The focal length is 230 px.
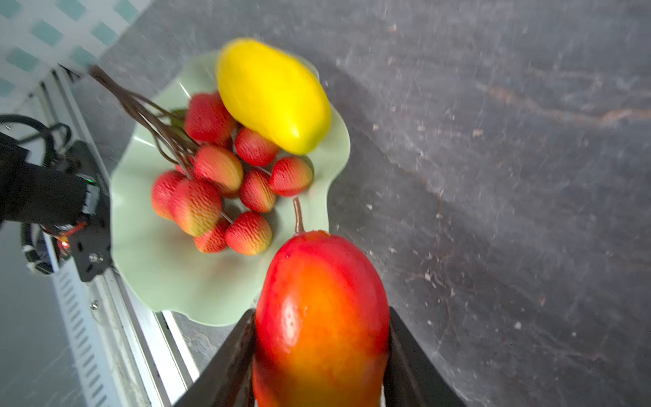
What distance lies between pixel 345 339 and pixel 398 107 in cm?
21.3

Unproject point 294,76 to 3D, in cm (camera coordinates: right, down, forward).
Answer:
(-1.6, -6.8, 14.2)

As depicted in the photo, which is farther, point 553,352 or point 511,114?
point 511,114

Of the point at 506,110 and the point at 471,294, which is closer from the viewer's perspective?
the point at 471,294

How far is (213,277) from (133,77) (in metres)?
0.35

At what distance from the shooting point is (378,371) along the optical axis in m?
0.07

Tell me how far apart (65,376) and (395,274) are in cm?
37.8

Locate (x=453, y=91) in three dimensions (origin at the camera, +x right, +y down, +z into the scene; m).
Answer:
(0.128, -0.091, 0.217)

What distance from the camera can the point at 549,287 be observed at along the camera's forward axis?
0.17 meters

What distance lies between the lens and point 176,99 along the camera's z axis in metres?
0.24

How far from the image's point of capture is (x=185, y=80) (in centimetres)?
23.0

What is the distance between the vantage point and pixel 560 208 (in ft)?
0.57

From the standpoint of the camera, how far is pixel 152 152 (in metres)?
0.24

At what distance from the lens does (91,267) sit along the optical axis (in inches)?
11.02

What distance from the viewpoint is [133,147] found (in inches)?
9.13

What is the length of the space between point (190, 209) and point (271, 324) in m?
0.12

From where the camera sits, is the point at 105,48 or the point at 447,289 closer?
the point at 447,289

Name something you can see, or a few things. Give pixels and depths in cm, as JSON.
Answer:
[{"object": "bowl", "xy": [158, 253], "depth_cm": 21.0}]
